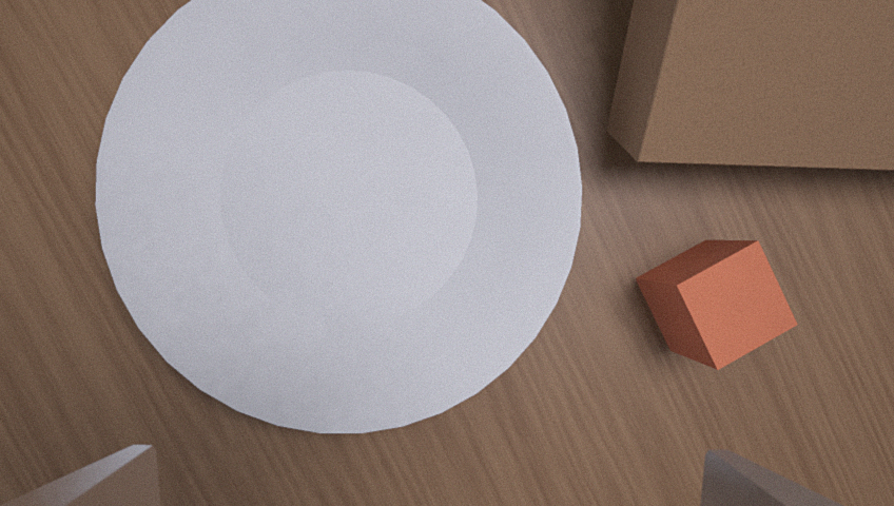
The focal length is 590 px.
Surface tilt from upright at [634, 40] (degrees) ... 0
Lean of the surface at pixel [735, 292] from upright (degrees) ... 90
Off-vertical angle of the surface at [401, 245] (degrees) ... 90
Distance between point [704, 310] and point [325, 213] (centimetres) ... 16
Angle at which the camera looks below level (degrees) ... 83
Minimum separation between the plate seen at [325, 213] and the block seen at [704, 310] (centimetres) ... 4
